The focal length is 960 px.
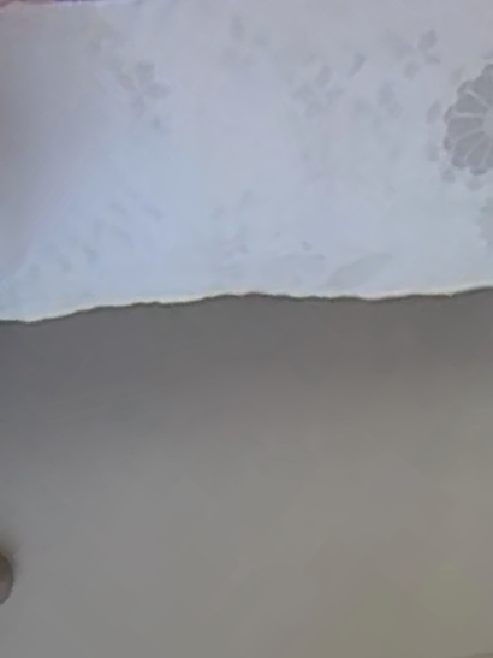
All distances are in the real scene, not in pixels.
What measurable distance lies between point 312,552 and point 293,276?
311 millimetres

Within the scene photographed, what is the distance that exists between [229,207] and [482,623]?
0.503 meters

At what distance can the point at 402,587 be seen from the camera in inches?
40.98

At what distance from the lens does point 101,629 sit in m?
0.991

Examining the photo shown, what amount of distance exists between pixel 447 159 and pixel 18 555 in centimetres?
61.5

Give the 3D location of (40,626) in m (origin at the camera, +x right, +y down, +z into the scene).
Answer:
(-0.218, 0.314, 0.982)

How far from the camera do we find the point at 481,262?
1066mm

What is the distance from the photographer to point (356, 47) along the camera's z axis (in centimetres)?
87.2

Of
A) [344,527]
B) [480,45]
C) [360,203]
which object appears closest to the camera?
[480,45]

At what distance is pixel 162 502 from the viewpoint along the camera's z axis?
1.120m

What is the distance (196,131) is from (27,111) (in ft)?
0.507

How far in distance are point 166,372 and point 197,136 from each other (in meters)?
0.378

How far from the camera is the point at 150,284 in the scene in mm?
1033

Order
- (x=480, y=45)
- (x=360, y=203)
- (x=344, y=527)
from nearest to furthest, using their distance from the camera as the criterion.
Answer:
(x=480, y=45), (x=360, y=203), (x=344, y=527)

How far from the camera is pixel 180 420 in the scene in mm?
1171

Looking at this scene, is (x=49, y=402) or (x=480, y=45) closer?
(x=480, y=45)

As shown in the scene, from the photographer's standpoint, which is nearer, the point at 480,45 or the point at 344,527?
the point at 480,45

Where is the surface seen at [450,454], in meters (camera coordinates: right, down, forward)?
(0.235, 0.146, 1.127)

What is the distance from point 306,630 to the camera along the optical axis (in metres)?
1.008

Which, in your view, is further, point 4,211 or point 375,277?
point 375,277

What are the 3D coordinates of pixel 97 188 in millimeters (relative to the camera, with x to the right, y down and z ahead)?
(-141, -132, 916)

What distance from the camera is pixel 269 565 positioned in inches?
42.28

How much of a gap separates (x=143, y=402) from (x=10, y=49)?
0.492 metres
